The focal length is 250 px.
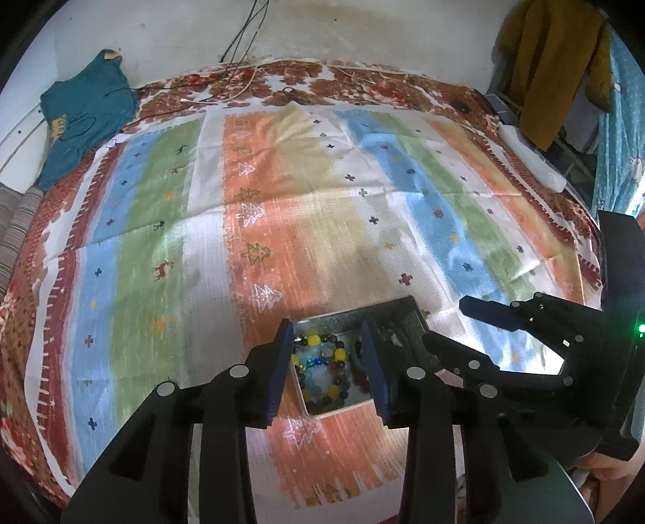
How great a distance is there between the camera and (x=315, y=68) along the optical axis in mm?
730

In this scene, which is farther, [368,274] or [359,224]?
[359,224]

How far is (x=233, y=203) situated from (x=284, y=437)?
1.146ft

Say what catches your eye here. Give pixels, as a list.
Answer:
- beaded bracelets (319,363)

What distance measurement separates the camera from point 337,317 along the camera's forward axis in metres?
0.245

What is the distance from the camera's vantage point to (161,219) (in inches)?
13.23

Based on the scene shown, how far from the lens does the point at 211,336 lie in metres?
0.255

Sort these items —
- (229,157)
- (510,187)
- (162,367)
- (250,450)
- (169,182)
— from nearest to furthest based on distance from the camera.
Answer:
(250,450), (162,367), (169,182), (229,157), (510,187)

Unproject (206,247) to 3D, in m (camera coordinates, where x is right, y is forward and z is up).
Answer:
(-0.171, 0.323, 0.026)

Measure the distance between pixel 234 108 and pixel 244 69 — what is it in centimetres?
31.8

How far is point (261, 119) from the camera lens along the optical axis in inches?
21.42

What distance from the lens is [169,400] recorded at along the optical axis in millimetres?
61

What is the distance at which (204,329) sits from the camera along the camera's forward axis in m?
0.258

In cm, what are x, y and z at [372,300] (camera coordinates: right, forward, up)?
(6.1, 32.4, -4.6)

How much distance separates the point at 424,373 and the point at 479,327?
304 mm

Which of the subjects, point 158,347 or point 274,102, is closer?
point 158,347

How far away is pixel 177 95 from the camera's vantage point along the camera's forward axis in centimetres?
58.0

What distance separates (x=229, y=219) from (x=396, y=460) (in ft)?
1.255
